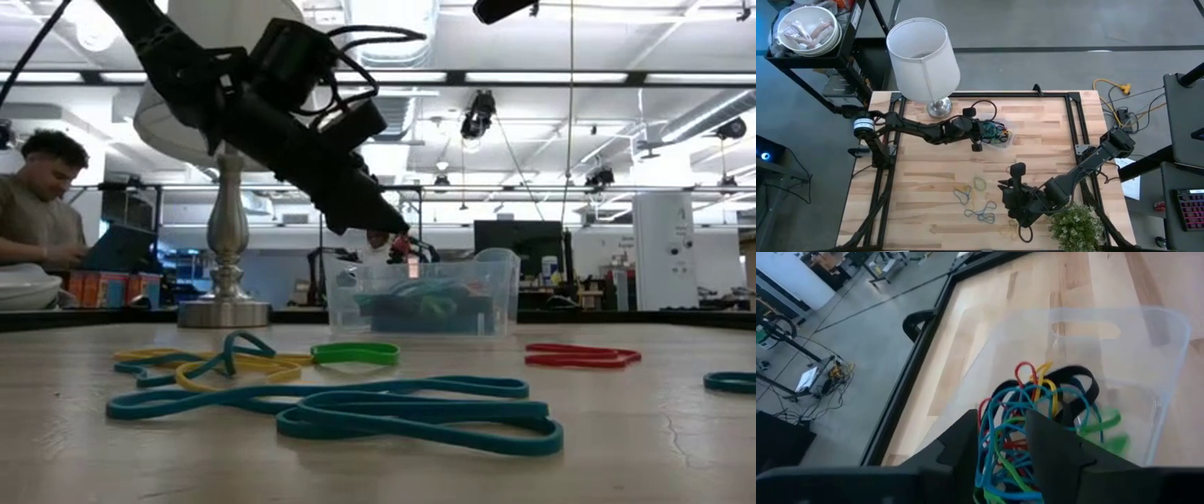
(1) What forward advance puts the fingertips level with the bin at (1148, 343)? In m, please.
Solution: Roughly 0.122 m ahead of the tips.
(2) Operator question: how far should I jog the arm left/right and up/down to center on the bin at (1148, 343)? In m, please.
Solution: Shift 0.152 m to the right and 0.014 m up.
